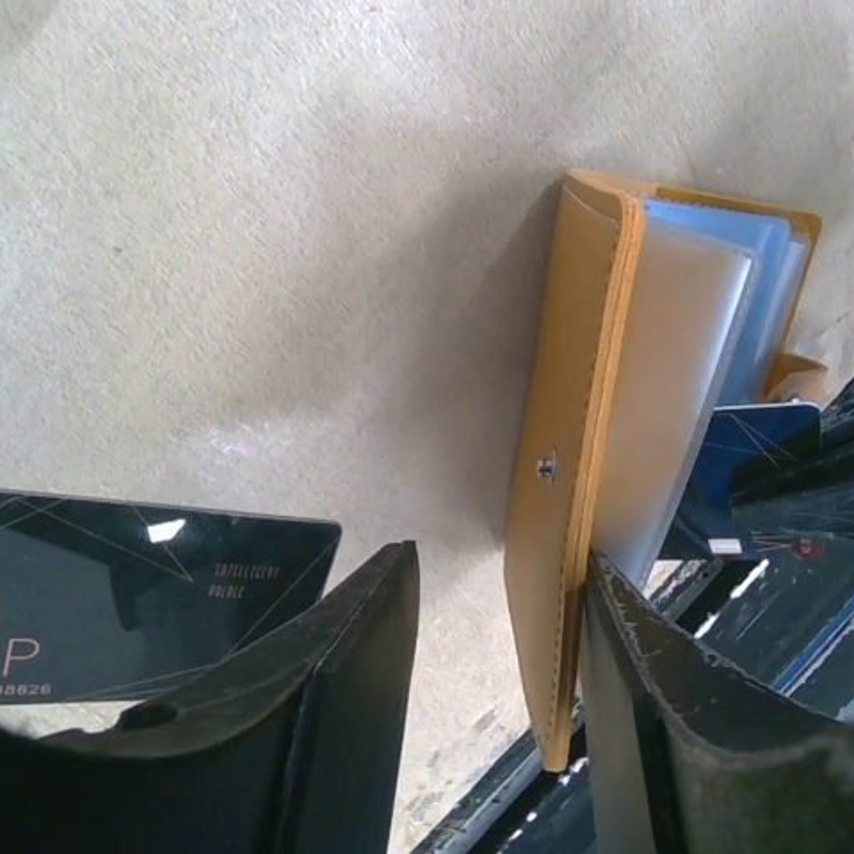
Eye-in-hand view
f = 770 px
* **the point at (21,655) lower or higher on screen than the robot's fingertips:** lower
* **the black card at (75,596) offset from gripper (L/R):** left 93 mm
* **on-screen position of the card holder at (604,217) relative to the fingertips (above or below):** above
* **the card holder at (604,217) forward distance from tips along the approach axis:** 40 mm
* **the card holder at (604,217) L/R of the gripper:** right
